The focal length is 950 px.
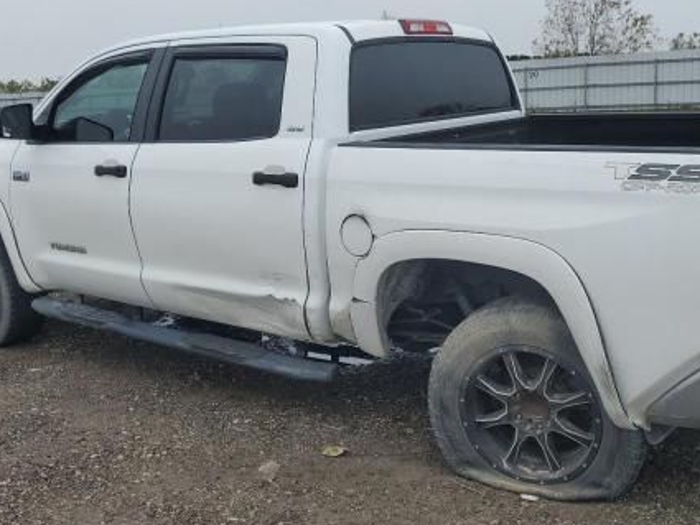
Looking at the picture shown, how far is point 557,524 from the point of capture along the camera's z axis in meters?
3.50

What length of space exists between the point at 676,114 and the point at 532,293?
5.79 ft

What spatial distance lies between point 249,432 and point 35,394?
4.48ft

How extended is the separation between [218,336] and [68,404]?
886 mm

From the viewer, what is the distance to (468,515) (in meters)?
3.62

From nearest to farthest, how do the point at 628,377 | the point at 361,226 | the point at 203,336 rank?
the point at 628,377 → the point at 361,226 → the point at 203,336

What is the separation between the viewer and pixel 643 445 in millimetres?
3499

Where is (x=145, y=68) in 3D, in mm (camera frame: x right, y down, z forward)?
(-1056, -1009, 5033)

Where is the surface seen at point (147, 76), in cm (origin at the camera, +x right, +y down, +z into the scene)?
(-104, -96, 500)

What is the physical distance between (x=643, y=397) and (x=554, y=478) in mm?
582

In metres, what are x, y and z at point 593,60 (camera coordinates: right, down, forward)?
(8.21, -6.83, 31.65)

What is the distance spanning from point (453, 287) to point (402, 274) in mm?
251

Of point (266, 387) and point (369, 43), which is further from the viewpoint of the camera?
point (266, 387)

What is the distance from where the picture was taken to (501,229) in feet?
11.4

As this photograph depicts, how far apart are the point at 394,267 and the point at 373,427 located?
1.02 m

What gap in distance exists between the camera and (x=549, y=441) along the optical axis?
369 centimetres

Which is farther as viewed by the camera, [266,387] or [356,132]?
[266,387]

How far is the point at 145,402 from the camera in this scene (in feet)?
16.6

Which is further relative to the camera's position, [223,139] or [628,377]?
[223,139]

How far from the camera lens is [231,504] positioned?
385 cm

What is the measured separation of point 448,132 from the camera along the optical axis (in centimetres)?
471

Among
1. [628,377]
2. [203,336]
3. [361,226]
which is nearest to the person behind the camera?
[628,377]

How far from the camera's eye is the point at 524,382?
12.0 feet
